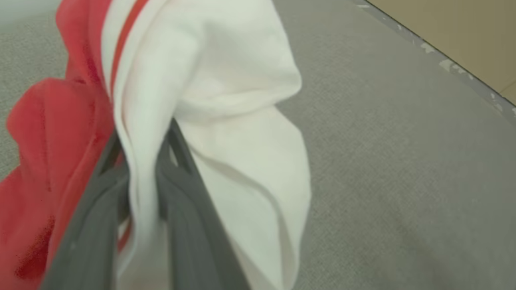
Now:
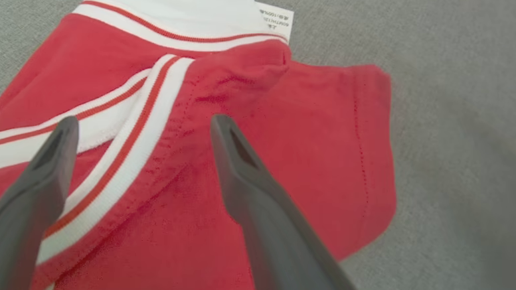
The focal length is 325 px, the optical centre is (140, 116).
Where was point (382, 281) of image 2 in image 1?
out of view
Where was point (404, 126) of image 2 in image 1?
[390, 248]
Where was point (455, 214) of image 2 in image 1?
out of view
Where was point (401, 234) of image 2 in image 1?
out of view
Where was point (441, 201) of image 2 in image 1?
out of view
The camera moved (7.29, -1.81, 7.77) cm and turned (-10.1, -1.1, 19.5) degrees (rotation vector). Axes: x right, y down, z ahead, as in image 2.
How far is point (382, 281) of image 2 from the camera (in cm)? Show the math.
Same point in image 1: out of view, so can't triangulate
Depth ≈ 15.2 cm
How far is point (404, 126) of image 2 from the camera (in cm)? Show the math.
Same point in image 1: (390, 248)
Lens distortion: too large to triangulate
Depth ≈ 18.7 cm
